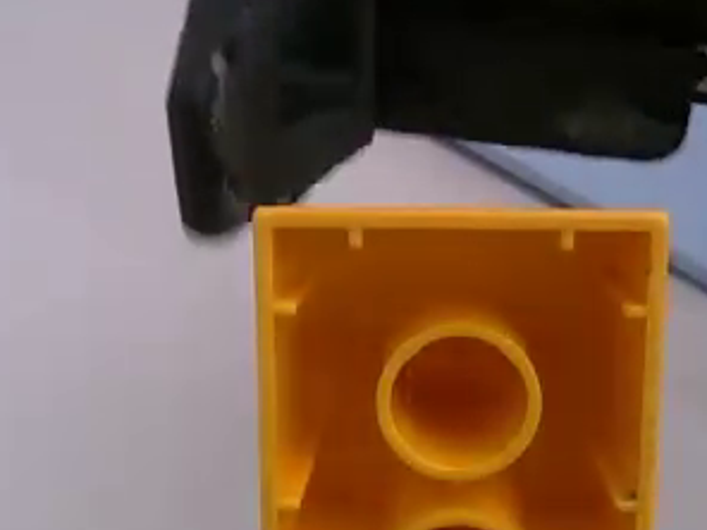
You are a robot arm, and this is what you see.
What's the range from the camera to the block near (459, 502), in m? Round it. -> Around 0.08 m
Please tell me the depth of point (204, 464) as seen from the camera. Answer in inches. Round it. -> Around 13 in
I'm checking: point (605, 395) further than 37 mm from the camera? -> Yes
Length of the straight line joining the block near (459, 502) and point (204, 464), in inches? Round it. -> Around 10 in
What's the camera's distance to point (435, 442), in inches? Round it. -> Around 3 in
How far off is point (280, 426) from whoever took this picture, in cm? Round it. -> Around 8 cm
